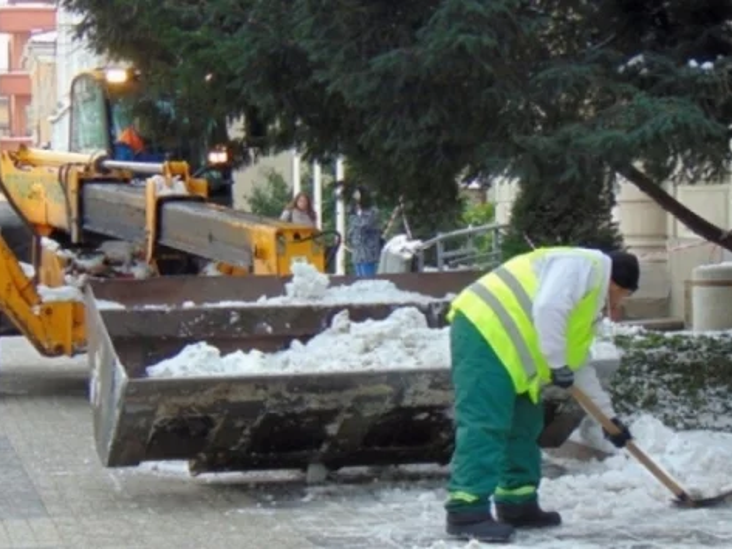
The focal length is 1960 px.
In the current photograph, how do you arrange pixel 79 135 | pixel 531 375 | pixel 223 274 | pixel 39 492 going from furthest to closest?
pixel 79 135 > pixel 223 274 > pixel 39 492 > pixel 531 375

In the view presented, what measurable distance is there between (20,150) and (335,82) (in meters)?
6.24

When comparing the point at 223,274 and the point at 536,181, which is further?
the point at 223,274

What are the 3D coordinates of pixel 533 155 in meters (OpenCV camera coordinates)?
(0.78, -0.55, 9.09)

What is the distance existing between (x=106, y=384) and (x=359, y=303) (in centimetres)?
161

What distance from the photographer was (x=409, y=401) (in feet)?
29.1

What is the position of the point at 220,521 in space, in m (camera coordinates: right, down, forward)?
(-0.63, 1.08, 8.53)

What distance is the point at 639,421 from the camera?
975 centimetres

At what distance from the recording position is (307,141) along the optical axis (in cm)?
1148

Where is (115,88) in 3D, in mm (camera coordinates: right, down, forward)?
(-1715, -1271, 13394)

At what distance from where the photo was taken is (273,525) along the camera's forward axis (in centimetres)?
841

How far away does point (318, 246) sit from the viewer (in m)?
10.0

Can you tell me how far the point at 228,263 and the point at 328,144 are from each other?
1144mm

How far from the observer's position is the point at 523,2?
9.28m

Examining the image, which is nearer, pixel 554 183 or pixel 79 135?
pixel 554 183

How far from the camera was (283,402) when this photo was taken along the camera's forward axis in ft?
28.6

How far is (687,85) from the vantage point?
9.22m

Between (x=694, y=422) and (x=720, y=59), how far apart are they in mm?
2399

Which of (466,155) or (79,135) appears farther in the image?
(79,135)

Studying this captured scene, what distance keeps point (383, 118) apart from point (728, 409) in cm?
313

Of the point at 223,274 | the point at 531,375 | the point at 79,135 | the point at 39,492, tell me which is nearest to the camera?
the point at 531,375

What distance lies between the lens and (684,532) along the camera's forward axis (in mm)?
7976

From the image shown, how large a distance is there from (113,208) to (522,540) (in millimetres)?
5539
